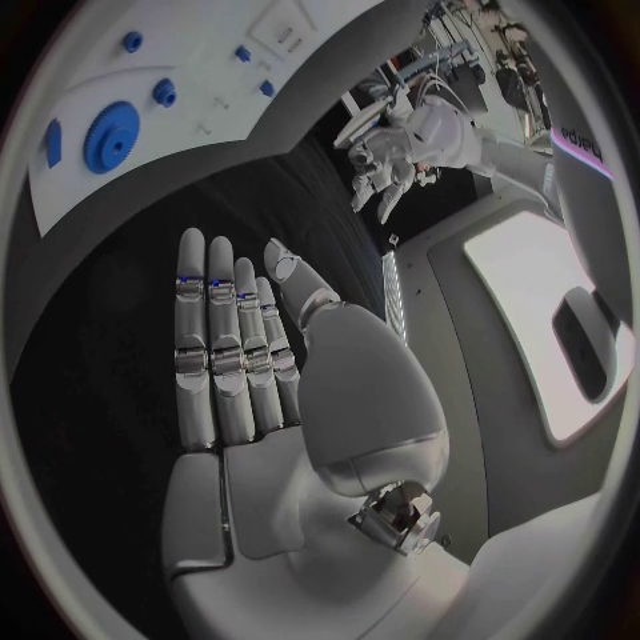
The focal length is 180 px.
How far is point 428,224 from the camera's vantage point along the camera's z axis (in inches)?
99.60

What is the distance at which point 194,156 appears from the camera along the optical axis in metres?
0.223

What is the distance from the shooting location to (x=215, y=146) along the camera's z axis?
25.2 cm

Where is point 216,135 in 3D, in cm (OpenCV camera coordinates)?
(-17.1, -25.7, 22.0)

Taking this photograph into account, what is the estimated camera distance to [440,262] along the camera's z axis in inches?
80.98

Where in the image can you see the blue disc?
(111, 134)

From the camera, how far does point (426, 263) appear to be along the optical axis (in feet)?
7.222

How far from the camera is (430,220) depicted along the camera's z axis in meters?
2.493

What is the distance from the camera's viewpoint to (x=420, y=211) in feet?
7.979

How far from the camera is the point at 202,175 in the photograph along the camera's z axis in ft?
0.948

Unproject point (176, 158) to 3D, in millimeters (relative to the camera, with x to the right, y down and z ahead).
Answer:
(-219, -205, 187)
